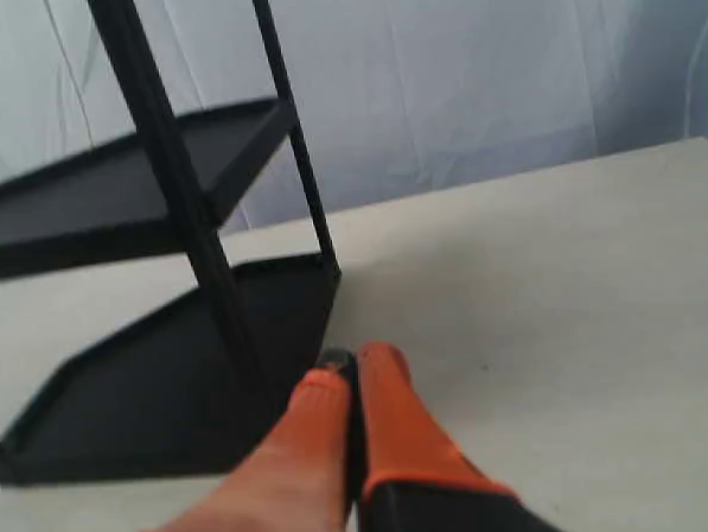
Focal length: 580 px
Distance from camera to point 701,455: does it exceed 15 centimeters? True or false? True
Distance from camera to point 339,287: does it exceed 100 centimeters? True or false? False
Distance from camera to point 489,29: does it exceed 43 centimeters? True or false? True
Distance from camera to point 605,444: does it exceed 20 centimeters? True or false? True
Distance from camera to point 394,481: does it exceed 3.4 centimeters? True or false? True
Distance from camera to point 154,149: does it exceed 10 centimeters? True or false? True
